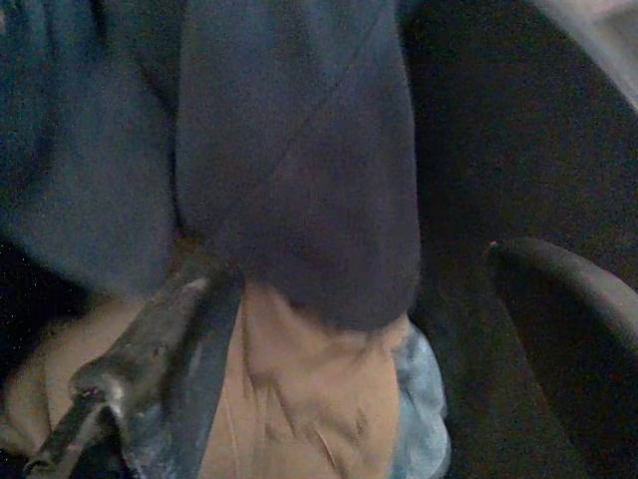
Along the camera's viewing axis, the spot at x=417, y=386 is 10.2 in out.
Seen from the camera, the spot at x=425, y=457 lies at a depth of 9.9 in.
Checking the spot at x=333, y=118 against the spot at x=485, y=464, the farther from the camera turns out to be the spot at x=485, y=464.
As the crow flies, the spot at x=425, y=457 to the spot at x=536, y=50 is 9.2 in.
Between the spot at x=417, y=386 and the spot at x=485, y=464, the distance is 2.4 in.
